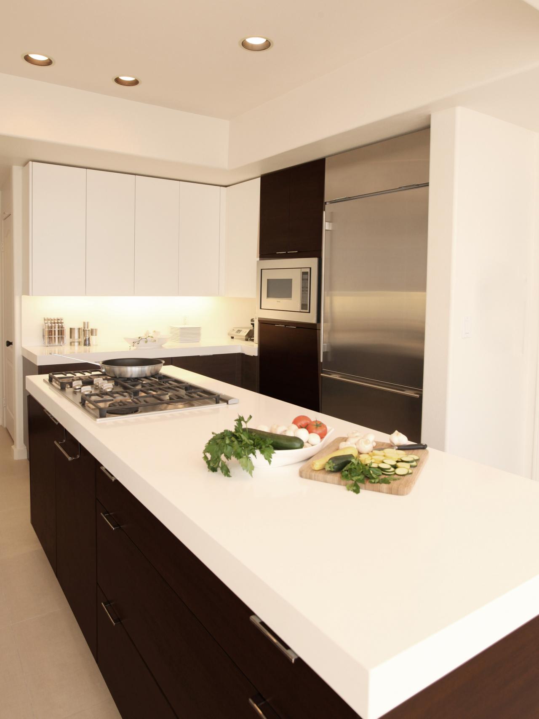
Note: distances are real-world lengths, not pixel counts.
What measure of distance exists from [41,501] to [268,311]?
7.86ft

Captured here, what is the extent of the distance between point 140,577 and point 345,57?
2.87 m

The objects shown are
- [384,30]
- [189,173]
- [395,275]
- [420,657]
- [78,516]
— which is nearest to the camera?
[420,657]

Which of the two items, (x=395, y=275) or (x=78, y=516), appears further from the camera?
(x=395, y=275)

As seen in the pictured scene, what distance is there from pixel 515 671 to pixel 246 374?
13.2 feet

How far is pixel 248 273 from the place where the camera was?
16.1ft

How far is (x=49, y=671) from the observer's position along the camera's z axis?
7.08ft

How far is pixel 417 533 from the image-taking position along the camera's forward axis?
1157mm

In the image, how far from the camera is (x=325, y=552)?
1.07 metres

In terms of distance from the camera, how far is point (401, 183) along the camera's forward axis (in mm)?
3305

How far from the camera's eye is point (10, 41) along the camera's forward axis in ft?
9.91

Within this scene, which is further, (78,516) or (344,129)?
(344,129)

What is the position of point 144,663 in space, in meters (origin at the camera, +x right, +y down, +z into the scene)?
(-0.35, 0.85, 1.58)

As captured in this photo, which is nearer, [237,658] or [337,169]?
[237,658]

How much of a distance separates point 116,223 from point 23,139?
1048 millimetres

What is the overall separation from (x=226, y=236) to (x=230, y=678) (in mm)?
4424

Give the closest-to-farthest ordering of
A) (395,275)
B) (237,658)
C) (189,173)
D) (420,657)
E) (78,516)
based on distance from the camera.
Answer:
(420,657) → (237,658) → (78,516) → (395,275) → (189,173)

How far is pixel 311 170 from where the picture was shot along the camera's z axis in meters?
4.05

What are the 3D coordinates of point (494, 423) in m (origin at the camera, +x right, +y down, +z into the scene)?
(1.34, 0.38, 3.35)

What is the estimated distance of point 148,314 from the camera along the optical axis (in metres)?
5.33

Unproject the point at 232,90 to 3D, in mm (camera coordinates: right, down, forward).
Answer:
(-242, -1771, 3717)

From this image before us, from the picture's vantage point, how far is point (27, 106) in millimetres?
3625

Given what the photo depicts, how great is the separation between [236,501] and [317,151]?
3.01 metres
